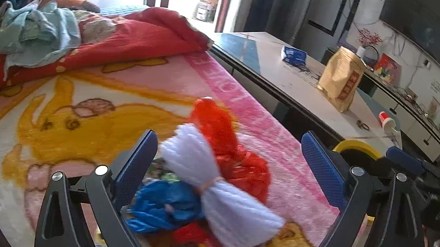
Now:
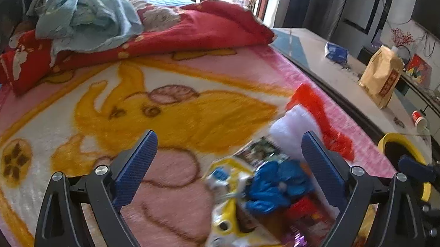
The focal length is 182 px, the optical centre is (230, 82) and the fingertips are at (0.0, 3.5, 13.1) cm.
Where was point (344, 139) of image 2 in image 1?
[255, 161]
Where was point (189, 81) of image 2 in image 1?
[109, 94]
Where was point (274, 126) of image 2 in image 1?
[164, 145]
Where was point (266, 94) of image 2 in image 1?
[182, 106]
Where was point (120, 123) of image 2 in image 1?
[48, 135]
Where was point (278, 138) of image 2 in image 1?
[166, 158]
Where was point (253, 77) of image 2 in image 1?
[176, 88]
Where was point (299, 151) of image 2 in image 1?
[187, 173]
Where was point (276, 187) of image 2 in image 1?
[161, 209]
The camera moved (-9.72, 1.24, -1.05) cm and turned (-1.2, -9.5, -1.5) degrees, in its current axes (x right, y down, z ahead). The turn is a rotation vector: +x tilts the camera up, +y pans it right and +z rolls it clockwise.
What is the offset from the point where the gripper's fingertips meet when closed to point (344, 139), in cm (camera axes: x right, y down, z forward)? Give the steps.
Match in image 1: (255, 161)
Lens distortion: too large to triangulate
Depth by eye ≈ 20.3 cm
Right of the camera ≈ 15.5 cm
Down from the camera ≈ 7.7 cm
From the fingertips = (right, down, depth) - fingertips = (15.5, 7.7, 20.3) - (0.0, 3.5, 13.1) = (15.5, 4.2, 7.2) cm
If I closed now, would that point be between the fingertips? no
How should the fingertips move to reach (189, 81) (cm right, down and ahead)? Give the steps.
Match in image 1: (109, 94)
Lens distortion: too large to triangulate
Depth by eye ≈ 32.4 cm
Right of the camera ≈ -7.4 cm
Down from the camera ≈ -0.3 cm
From the fingertips = (right, down, depth) - fingertips = (-7.4, -0.3, 32.4) - (0.0, 3.5, 13.1) = (-7.4, -3.8, 19.3) cm
If I closed now, would that point be between the fingertips? no
